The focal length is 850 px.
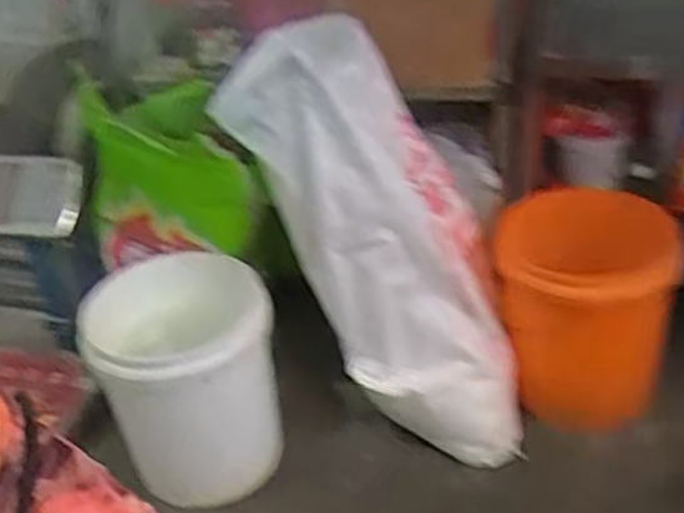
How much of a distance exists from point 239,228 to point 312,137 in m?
0.263

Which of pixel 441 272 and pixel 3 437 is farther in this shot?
pixel 441 272

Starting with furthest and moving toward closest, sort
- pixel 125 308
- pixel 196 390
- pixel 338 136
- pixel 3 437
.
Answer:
pixel 125 308 → pixel 196 390 → pixel 338 136 → pixel 3 437

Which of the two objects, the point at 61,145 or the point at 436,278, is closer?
the point at 436,278

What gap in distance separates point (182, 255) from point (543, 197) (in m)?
0.686

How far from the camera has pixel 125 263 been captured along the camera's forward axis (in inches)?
62.24

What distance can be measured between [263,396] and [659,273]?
0.719m

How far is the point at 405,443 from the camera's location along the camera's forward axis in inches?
62.54

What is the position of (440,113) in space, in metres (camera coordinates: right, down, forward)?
(0.179, -0.260, 1.546)

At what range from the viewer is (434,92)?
146.6 centimetres

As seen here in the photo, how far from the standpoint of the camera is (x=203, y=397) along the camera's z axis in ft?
4.762

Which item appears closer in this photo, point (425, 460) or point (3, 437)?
point (3, 437)

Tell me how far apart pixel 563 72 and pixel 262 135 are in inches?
22.69

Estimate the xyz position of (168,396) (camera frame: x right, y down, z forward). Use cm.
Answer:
(-29.4, 23.7, 145.2)

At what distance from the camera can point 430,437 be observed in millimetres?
1545

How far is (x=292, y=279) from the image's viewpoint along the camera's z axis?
1.507m

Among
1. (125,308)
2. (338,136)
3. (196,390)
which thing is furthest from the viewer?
(125,308)

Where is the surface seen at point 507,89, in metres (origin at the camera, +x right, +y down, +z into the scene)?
(0.275, -0.278, 1.408)

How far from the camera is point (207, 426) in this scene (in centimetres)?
145.7

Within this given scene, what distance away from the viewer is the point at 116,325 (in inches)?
63.32

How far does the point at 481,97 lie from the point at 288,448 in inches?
31.26

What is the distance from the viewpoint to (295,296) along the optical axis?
4.986 ft

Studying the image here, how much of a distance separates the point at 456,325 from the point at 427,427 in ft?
0.646
